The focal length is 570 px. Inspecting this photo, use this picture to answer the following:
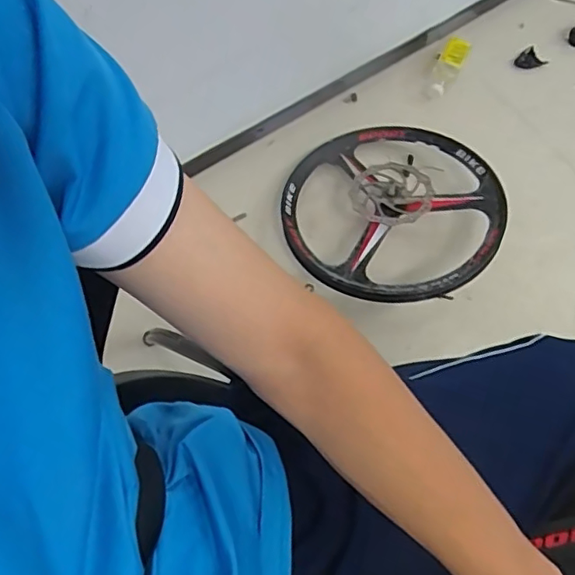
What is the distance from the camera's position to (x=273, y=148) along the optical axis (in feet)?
3.967

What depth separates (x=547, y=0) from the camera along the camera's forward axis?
1417 millimetres

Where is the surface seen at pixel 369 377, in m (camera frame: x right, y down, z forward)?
(0.049, 0.053, 0.337)

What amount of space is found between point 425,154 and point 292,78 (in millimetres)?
324

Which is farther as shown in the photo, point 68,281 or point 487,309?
point 487,309

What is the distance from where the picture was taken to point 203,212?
29.3 cm

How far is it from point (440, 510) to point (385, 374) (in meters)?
0.090

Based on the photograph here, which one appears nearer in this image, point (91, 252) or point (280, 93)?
point (91, 252)

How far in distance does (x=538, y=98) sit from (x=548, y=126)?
0.225 feet

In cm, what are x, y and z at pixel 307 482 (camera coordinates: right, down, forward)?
(1.5, 15.0, 43.9)

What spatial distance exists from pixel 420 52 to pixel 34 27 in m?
1.261

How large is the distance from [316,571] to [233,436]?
11.8 cm

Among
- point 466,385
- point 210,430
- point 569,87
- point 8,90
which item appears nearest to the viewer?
point 8,90

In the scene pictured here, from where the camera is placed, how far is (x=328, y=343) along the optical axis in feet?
1.091

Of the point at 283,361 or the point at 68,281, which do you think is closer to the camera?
the point at 68,281

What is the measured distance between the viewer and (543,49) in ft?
4.371

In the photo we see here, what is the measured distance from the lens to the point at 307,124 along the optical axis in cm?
122.0

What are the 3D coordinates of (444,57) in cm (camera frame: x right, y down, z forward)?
(35.2, -51.5, 127.3)

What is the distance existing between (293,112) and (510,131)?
49.6 centimetres

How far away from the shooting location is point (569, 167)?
1.283 meters

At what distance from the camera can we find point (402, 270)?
1.184 m

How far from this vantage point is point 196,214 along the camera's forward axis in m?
0.288

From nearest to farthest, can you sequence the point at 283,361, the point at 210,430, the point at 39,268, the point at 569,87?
the point at 39,268 → the point at 283,361 → the point at 210,430 → the point at 569,87
